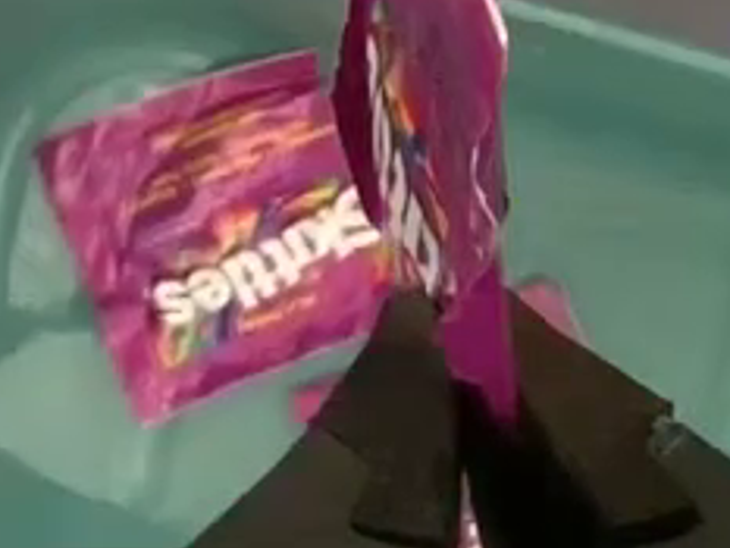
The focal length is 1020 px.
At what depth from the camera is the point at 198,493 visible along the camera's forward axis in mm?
268

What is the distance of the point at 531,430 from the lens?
76mm

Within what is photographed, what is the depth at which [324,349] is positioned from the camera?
265 millimetres

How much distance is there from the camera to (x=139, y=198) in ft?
0.818

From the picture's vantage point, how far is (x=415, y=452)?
0.070 metres

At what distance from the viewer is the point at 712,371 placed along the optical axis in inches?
11.03

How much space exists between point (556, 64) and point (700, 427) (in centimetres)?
12.0

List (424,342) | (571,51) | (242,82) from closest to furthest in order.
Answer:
(424,342)
(571,51)
(242,82)

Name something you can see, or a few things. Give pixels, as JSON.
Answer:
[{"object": "magenta square packet", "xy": [415, 67]}]

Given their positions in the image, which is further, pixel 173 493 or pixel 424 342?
pixel 173 493

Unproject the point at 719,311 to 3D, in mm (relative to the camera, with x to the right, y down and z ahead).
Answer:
(96, 10, 278)

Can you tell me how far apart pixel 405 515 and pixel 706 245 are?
23.1 cm

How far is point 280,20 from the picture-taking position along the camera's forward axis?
236 mm

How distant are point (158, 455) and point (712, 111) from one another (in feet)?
0.520

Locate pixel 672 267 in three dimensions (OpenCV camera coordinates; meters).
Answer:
(0.082, -0.002, 0.275)

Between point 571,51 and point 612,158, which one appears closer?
point 571,51

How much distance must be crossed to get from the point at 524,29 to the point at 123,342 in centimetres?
12.6

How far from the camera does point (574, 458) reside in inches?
2.73
